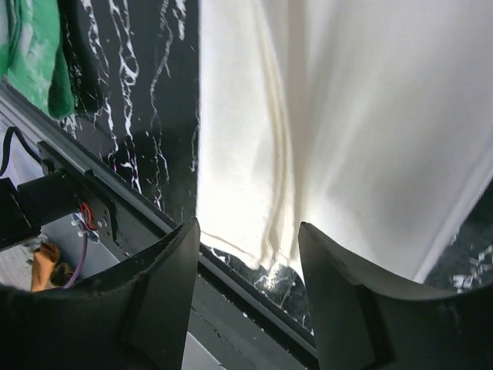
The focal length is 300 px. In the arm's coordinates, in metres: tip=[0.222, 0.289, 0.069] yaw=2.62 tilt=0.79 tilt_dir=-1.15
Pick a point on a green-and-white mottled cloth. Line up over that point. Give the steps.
Green-and-white mottled cloth: at (33, 63)
Going straight down, the gripper lands at: (304, 188)
Error right in the image ≈ -0.309 m
Error up in the image ≈ 0.067 m
Image right, in the arm's axes = (cos(yaw), sin(yaw)) = (cos(2.62), sin(2.62)) = (-0.867, 0.498)
Image up, in the arm's axes = (-sin(yaw), cos(yaw)) = (-0.498, -0.867)
Move = error right · image right + error up · image up = -0.309 · (-0.867, 0.498) + 0.067 · (-0.498, -0.867) = (0.235, -0.212) m
New position = tip + move = (0.222, 0.289) + (0.235, -0.212) = (0.457, 0.077) m
Length of the move = √(0.235² + (-0.212)²) = 0.316 m
Lined up already (within 0.02 m)? 0.316 ≥ 0.02, so no
